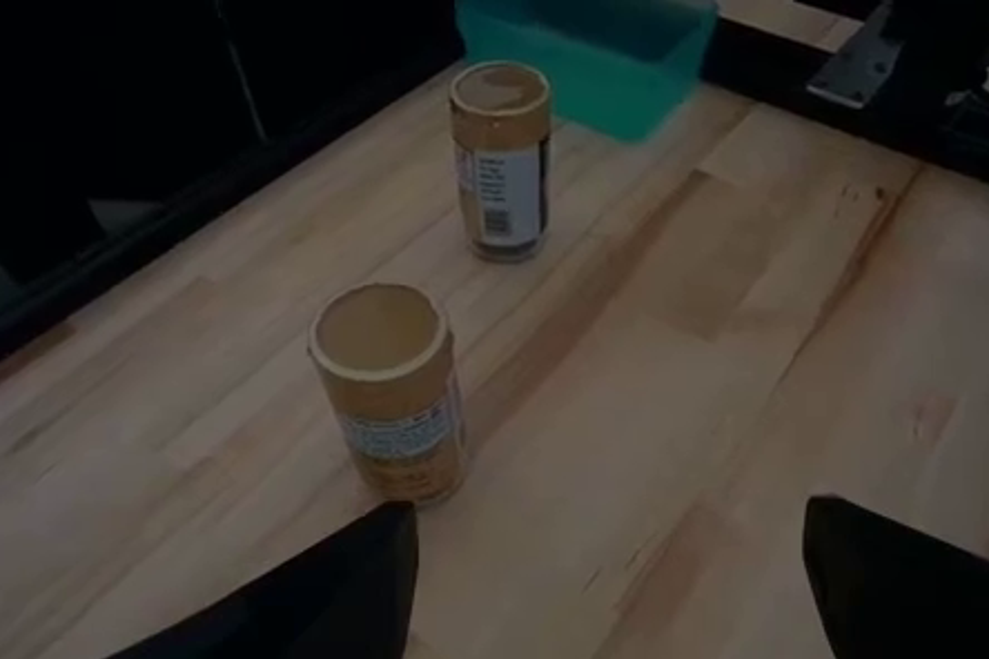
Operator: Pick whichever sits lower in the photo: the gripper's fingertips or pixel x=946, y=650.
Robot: pixel x=946, y=650
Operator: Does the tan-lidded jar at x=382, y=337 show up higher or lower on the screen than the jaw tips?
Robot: higher
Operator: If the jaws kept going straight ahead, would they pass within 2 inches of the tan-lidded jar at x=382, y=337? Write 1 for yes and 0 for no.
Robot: 0
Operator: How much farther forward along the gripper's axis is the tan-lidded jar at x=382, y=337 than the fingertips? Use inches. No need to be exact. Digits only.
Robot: 8
